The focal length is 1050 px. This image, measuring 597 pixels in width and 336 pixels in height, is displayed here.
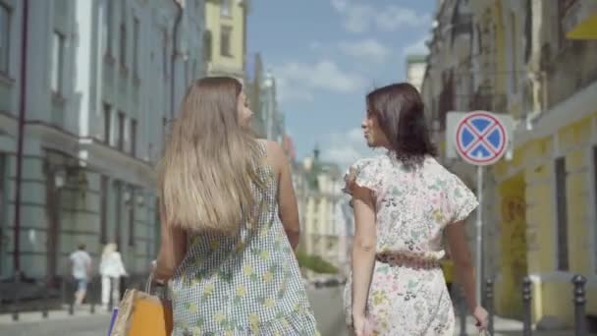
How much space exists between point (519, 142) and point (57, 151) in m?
12.7

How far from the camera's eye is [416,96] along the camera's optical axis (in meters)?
4.40

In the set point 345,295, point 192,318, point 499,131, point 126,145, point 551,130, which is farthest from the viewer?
point 126,145

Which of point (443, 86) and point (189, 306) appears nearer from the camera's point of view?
point (189, 306)

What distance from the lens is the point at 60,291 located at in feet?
89.8

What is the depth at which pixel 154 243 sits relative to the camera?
41656mm

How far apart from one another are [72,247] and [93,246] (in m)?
1.70

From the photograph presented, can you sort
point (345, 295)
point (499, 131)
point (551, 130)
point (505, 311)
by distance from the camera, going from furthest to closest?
point (505, 311) > point (551, 130) > point (499, 131) > point (345, 295)

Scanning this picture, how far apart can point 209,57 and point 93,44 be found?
92.0ft

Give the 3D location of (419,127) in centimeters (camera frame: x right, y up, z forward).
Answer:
(51, 17, 441)

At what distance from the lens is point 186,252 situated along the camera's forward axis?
374 centimetres

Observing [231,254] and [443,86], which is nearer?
[231,254]

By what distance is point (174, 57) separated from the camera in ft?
153

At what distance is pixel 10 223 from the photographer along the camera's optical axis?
2545 centimetres

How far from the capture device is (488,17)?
1072 inches

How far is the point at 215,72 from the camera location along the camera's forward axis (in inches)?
2383

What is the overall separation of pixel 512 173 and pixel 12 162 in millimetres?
11874

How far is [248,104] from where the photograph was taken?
12.6ft

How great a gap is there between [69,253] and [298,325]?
1042 inches

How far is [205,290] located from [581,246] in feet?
46.9

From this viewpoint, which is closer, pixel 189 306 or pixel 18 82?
pixel 189 306

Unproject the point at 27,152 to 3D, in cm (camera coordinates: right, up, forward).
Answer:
(-669, 38, 2605)

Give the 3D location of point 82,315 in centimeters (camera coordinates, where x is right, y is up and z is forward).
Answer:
(-448, -307, 2189)
